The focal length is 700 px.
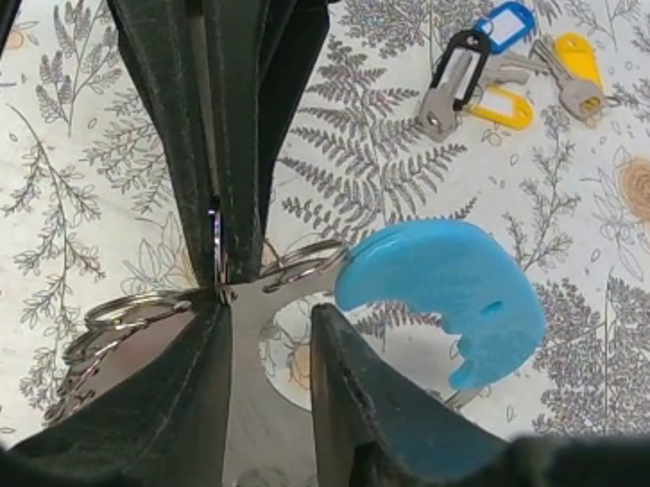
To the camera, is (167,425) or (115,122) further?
(115,122)

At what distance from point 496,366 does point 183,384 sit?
13.0cm

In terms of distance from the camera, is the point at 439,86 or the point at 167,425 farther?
the point at 439,86

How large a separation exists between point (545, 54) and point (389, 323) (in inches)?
7.65

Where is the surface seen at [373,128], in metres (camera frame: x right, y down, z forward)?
(0.023, -0.056, 0.345)

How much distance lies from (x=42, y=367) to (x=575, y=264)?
0.822 feet

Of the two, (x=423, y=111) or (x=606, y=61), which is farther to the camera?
(x=606, y=61)

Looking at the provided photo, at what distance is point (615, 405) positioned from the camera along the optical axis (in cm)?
32.9

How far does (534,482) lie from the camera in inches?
1.34

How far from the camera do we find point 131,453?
0.232 ft

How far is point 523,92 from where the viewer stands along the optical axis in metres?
0.386

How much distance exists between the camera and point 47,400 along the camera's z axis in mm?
250

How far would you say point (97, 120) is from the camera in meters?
0.299

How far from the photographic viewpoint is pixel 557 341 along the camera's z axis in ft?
1.090

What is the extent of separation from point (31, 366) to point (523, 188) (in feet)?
0.806

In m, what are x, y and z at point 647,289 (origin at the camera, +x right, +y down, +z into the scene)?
(0.160, 0.023, 0.361)

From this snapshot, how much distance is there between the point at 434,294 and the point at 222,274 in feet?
0.185

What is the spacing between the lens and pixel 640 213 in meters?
0.379

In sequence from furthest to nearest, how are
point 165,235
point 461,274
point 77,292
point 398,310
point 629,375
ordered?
point 629,375
point 398,310
point 165,235
point 77,292
point 461,274

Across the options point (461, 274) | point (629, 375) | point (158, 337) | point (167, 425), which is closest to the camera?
point (167, 425)

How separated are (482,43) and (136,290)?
221 mm

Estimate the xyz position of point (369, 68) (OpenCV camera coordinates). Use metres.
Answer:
(0.022, -0.089, 0.359)

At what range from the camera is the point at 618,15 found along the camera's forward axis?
438 mm
